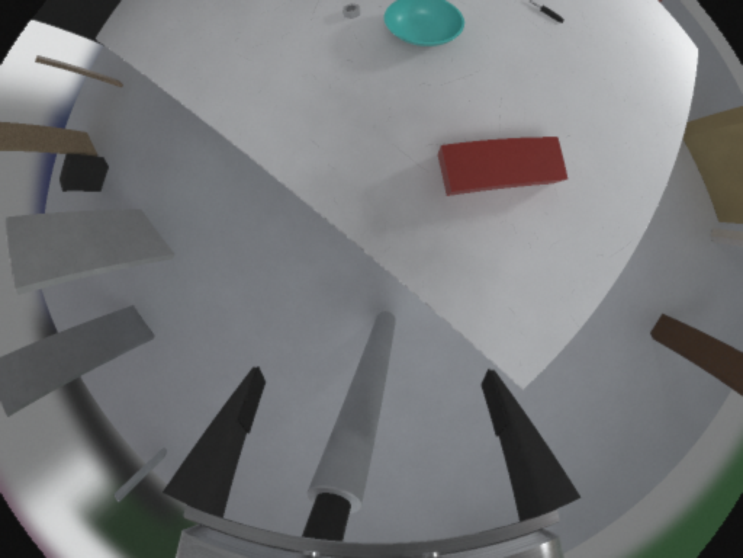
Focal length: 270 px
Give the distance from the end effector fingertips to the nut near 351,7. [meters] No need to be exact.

0.38 m

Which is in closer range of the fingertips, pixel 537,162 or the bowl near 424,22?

pixel 537,162

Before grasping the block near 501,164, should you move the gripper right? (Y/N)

Y

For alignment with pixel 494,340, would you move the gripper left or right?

right

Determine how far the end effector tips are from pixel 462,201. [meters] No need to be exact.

0.19 m

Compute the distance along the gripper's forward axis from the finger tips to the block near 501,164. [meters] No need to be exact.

0.14 m

